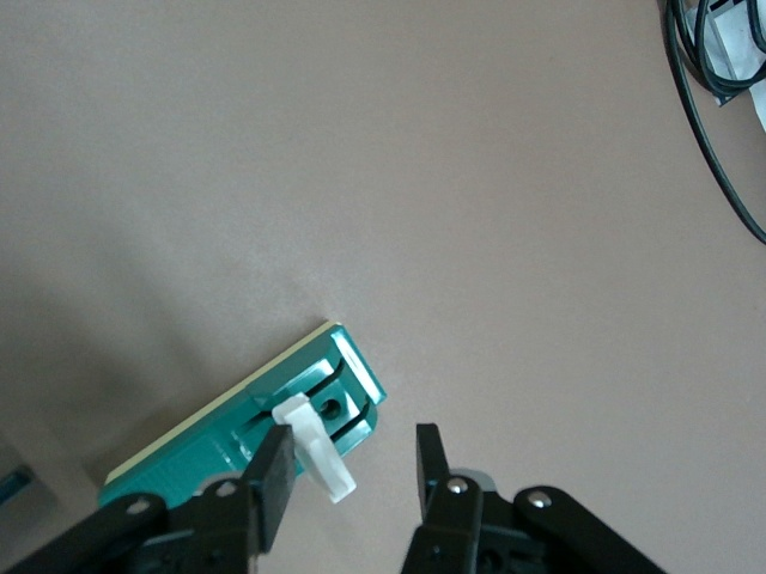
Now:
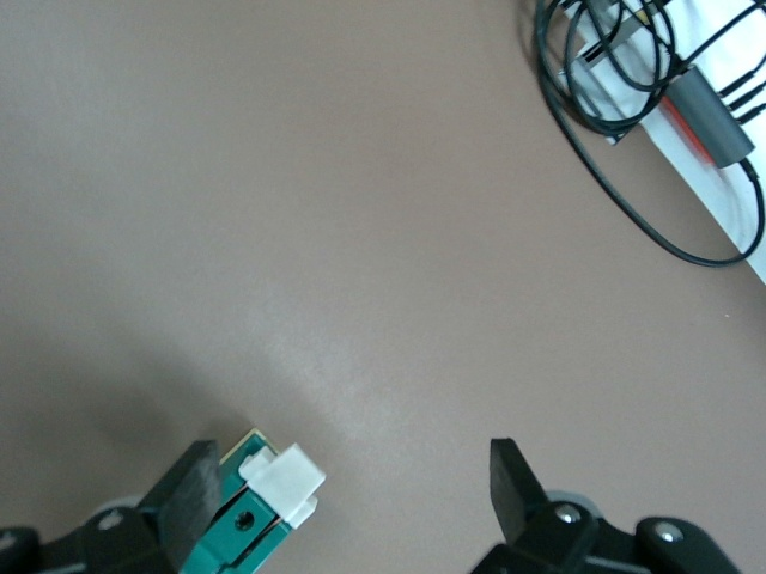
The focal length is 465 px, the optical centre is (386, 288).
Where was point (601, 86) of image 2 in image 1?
[719, 40]
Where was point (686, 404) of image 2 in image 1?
[736, 386]
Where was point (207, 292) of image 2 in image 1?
[300, 161]
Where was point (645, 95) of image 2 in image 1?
[759, 60]
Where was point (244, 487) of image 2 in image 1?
[336, 372]
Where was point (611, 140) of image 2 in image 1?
[717, 101]
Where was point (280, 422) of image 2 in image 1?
[356, 320]
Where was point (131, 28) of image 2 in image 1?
out of view
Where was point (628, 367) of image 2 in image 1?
[692, 338]
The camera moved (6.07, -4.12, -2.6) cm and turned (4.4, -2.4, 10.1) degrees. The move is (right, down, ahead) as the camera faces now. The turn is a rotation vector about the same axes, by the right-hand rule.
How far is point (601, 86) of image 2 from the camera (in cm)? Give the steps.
Same point in image 1: (719, 40)
Lens distortion: small
With the camera's turn undone = (719, 40) rotated by (-4.4, 2.4, -10.1) degrees = (689, 23)
Shift in x = 689 − 601 = 88 px
Pixels from centre = 689 − 386 = 303 px
Depth = (focal length × move right − pixels from centre × move ahead) ÷ shift = (465 × 6.07 − 303 × (-2.6)) ÷ 88 = (2822.55 − (-787.8)) ÷ 88 = 3610.35 ÷ 88 = 41.0 cm
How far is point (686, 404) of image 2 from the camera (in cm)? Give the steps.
Same point in image 1: (736, 386)
Lens distortion: small
With the camera's turn undone = (736, 386) rotated by (-4.4, 2.4, -10.1) degrees = (789, 359)
Shift in x = 789 − 686 = 103 px
Pixels from centre = 789 − 386 = 403 px
Depth = (focal length × move right − pixels from centre × move ahead) ÷ shift = (465 × 6.07 − 403 × (-2.6)) ÷ 103 = (2822.55 − (-1047.8)) ÷ 103 = 3870.35 ÷ 103 = 37.6 cm
